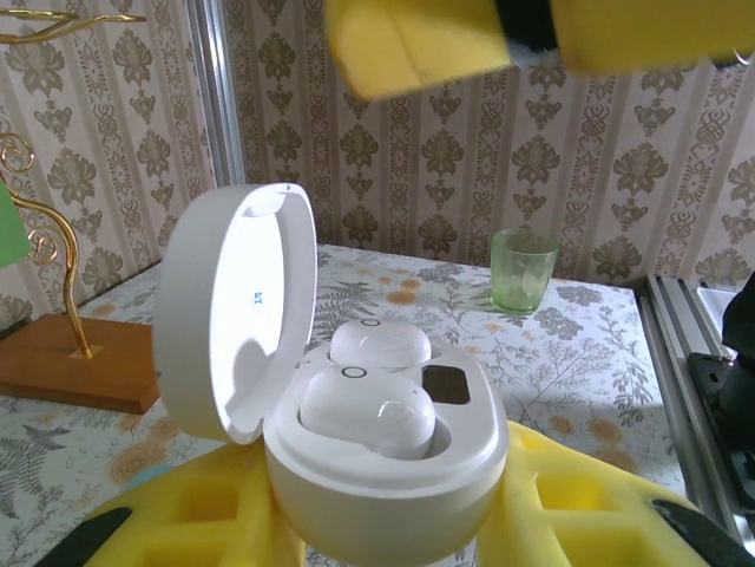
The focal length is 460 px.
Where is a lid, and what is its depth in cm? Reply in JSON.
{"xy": [234, 310], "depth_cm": 8.1}
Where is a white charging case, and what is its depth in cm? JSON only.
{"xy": [389, 484], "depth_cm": 5.8}
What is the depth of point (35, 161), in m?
0.548
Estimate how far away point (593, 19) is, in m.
0.062
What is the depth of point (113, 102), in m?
0.631
